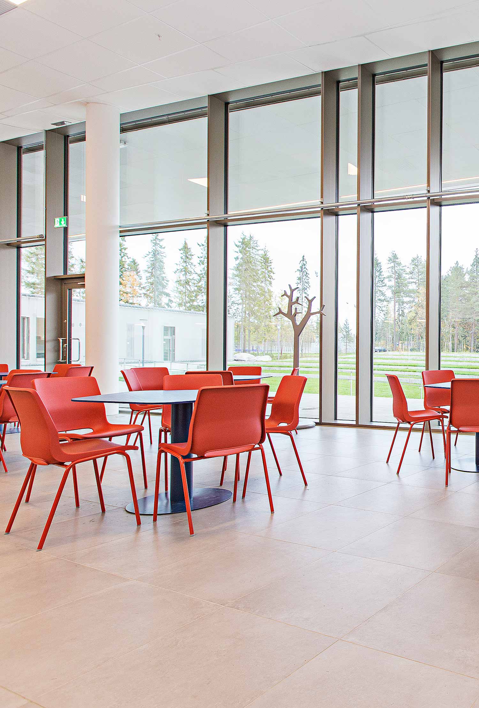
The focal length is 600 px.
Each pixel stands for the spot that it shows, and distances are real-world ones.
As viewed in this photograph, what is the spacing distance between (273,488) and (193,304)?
5.72 meters

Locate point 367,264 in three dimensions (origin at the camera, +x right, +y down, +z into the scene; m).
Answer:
(1.83, -1.28, 8.64)

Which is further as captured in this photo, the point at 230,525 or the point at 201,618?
the point at 230,525

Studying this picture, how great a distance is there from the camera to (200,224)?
10.1 m

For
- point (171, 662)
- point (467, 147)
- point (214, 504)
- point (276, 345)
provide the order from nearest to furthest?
point (171, 662) → point (214, 504) → point (467, 147) → point (276, 345)

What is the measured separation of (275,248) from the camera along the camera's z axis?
9.62 meters

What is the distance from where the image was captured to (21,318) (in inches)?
481

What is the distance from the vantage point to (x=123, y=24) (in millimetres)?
6973

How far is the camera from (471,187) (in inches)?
307

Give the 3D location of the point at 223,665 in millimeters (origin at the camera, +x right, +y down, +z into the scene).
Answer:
(-57, 1123, 2184)

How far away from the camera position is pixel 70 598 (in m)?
2.77

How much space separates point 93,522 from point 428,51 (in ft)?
23.1

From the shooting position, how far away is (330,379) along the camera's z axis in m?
8.86

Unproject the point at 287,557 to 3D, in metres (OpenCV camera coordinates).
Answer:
(0.26, 1.11, 3.31)

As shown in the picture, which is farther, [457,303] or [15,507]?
[457,303]

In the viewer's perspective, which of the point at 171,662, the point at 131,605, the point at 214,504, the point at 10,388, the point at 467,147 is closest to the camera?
the point at 171,662

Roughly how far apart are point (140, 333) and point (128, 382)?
4097 millimetres

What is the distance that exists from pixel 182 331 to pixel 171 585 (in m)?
7.59

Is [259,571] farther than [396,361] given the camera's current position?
No

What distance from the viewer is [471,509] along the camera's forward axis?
13.9 ft

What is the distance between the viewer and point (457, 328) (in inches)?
322

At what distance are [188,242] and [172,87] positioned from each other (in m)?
2.47

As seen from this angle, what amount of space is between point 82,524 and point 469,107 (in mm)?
7180
